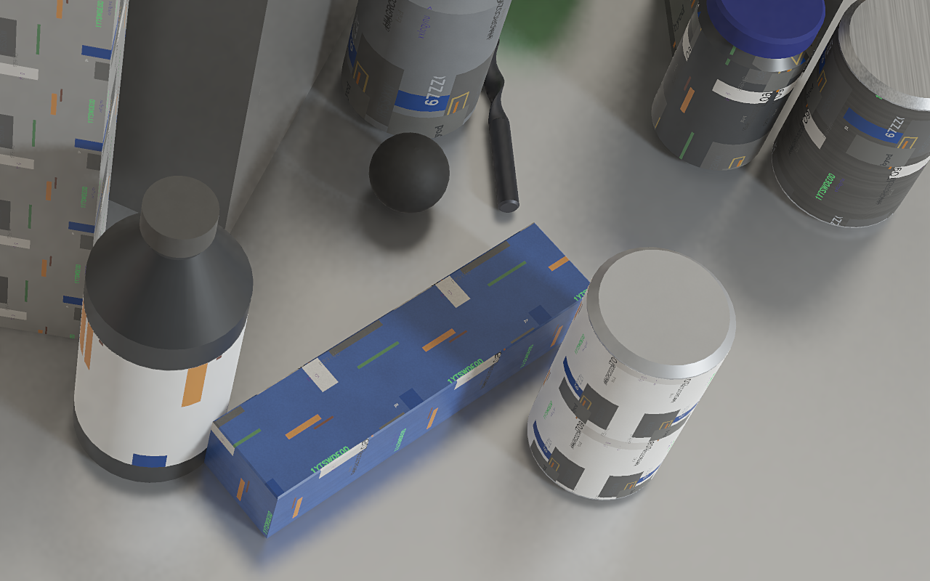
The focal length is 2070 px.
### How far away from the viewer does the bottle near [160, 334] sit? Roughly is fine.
About 0.82 metres.

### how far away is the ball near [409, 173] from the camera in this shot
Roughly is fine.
About 1.00 metres.

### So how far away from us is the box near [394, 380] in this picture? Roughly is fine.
About 0.93 metres.

